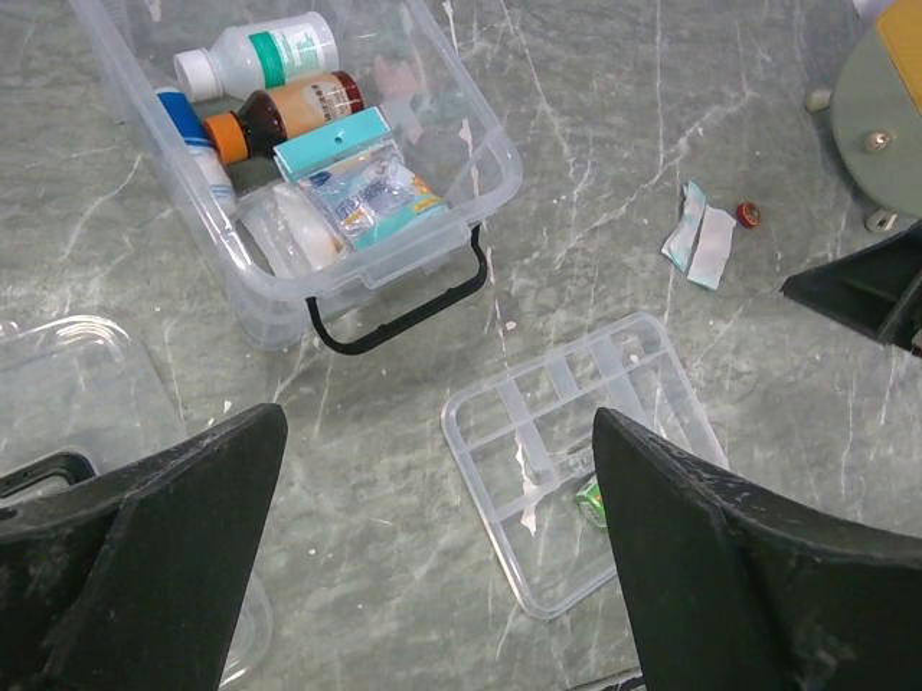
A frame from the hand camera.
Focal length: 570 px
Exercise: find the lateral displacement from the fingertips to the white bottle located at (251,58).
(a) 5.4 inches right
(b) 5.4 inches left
(b) 5.4 inches left

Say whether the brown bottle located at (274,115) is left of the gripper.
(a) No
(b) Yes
(b) Yes

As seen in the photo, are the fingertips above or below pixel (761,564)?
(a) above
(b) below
(a) above

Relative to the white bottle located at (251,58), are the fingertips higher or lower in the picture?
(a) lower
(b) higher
(a) lower

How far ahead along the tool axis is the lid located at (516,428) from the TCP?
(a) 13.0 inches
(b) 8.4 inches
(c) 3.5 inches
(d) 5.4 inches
(d) 5.4 inches

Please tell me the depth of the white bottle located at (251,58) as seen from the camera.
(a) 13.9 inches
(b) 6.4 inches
(a) 13.9 inches

